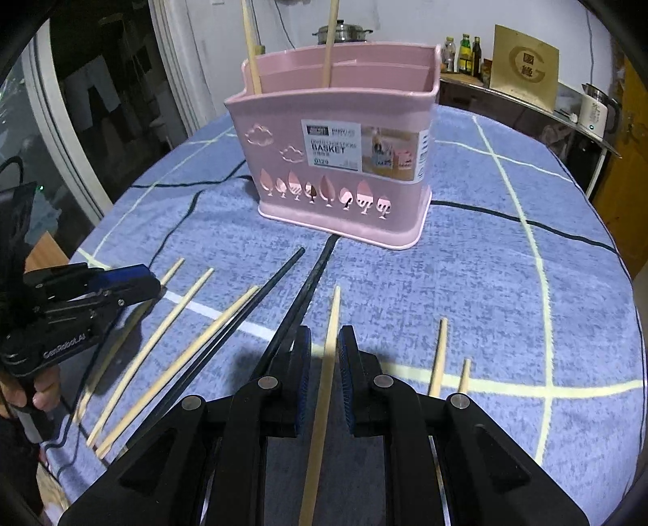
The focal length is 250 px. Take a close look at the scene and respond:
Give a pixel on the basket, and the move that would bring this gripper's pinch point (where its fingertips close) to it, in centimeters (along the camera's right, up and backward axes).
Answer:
(336,162), offset (0.8, 10.5, -1.7)

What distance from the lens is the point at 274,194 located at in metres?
0.199

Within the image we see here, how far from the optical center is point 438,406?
0.064 m

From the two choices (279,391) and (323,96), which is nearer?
(279,391)

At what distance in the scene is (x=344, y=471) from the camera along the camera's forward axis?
9.2 cm

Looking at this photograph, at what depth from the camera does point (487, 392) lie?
0.336 feet

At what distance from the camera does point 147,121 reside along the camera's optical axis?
2166 millimetres

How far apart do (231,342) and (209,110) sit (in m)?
1.184

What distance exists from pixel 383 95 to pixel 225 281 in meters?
0.159

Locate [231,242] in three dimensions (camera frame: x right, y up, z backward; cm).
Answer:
(-7.7, 2.4, -19.9)

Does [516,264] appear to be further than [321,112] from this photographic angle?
Yes

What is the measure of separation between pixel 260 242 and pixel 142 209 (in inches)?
8.96

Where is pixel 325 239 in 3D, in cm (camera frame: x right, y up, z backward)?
(0.2, 2.4, -18.6)

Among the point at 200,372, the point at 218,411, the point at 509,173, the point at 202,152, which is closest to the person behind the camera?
the point at 218,411

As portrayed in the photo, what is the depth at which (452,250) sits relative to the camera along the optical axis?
0.164 metres

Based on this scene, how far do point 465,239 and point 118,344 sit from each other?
0.295 meters

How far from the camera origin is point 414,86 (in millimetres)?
119

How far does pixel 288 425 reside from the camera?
0.210 feet
